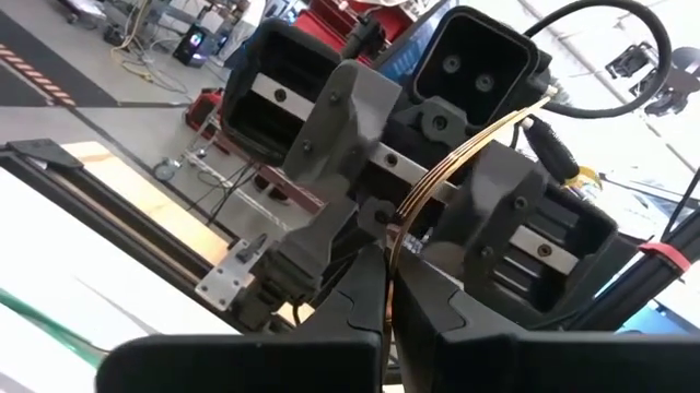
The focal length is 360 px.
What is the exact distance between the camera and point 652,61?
2.981 m

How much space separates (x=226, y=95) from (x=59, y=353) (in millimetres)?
297

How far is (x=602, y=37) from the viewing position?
10.613ft

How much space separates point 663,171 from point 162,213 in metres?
4.570

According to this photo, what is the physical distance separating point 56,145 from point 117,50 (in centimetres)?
368.4

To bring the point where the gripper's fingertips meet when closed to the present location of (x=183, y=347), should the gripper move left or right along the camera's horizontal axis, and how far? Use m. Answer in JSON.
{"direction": "left", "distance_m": 0.027}

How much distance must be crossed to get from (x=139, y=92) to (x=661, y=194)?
5.064 metres

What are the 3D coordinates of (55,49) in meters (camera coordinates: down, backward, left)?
(-1.111, -2.582, 2.190)

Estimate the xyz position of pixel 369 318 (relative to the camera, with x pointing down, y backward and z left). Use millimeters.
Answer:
(21, -62, -3)

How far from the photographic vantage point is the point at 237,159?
2.885m

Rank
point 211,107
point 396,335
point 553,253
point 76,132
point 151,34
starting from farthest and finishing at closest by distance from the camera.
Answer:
point 151,34 → point 211,107 → point 76,132 → point 553,253 → point 396,335

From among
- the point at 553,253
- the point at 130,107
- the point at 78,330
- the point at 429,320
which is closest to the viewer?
the point at 429,320

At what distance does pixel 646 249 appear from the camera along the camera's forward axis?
454 millimetres

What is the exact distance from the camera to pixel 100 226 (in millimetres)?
446

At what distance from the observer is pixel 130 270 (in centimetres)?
39.0

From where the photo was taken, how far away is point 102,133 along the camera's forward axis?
2175 millimetres

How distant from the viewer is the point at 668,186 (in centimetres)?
354.5

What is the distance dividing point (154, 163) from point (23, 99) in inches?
27.84

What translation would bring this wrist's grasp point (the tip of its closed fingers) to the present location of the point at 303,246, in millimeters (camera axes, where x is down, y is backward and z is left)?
(41, -354, 75)

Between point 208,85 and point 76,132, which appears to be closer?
point 76,132

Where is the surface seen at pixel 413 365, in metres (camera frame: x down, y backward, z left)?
(0.034, -0.074, -0.013)

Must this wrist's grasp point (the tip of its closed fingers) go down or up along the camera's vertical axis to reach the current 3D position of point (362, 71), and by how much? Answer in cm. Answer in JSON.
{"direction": "up", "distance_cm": 7.1}

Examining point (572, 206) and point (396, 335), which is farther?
point (572, 206)

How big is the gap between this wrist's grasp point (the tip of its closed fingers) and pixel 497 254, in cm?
6.3

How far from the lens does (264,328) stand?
505mm

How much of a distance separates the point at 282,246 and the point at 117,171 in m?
0.345

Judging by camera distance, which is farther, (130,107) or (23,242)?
(130,107)
